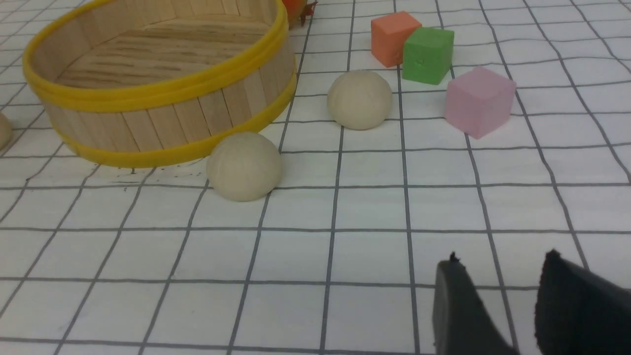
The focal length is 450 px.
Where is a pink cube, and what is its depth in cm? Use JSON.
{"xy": [480, 91], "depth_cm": 32.0}
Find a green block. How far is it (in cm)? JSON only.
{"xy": [428, 47], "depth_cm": 37.5}
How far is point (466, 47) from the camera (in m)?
0.428
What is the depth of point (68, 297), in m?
0.288
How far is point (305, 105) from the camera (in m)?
0.398
